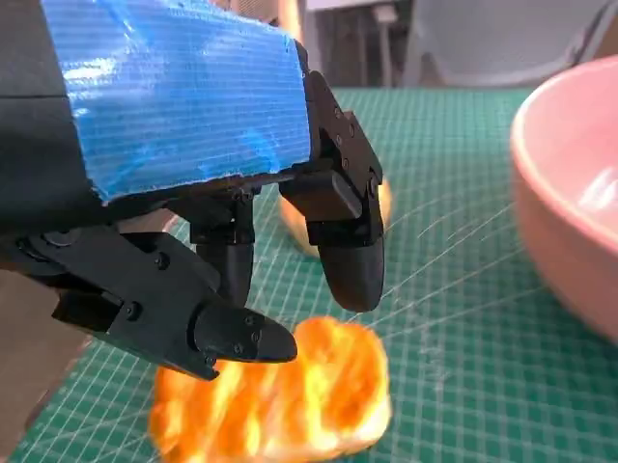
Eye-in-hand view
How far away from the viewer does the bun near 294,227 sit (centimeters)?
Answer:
The bun near 294,227 sits about 25.7 cm away.
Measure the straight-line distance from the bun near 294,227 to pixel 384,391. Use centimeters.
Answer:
That's roughly 12.4 cm.
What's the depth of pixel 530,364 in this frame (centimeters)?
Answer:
Its depth is about 19.9 cm.
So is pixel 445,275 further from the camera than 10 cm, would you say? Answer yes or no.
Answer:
Yes.
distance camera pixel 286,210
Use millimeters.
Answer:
268 mm from the camera.
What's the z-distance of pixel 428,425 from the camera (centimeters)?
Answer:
Estimated at 18.5 cm.
